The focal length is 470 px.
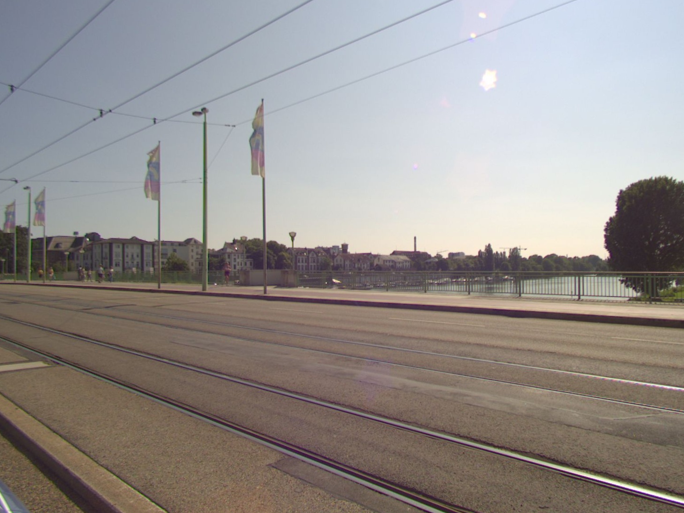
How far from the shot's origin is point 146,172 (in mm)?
32108

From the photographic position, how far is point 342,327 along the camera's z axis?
460 inches

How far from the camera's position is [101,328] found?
37.5ft

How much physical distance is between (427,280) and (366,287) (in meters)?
4.06

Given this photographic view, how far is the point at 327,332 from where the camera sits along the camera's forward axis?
32.9 feet

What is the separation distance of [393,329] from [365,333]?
1.82 meters

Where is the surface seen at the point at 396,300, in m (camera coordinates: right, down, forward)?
(2.30, 1.79, 19.58)

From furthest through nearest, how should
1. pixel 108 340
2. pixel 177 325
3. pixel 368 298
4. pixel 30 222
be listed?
pixel 30 222, pixel 368 298, pixel 177 325, pixel 108 340

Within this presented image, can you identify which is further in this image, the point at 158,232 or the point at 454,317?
the point at 158,232

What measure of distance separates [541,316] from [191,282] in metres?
31.2

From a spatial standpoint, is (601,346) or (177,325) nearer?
(601,346)

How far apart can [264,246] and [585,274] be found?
15097mm

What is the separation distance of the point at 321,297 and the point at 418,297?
15.8 feet

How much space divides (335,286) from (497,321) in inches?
603

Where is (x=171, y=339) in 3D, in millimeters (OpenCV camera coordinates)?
(-3325, 1591, 9402)

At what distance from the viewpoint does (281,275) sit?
30.6m

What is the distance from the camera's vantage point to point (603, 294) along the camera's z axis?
1736cm

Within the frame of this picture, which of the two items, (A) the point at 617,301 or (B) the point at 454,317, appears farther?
(A) the point at 617,301

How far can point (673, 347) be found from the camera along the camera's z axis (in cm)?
821

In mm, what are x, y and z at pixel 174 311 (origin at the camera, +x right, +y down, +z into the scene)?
(-6068, 1924, 17440)

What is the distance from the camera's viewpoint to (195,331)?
1064 cm

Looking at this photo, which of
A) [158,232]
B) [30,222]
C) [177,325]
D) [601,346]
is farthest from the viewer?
[30,222]

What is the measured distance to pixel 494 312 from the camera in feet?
49.0
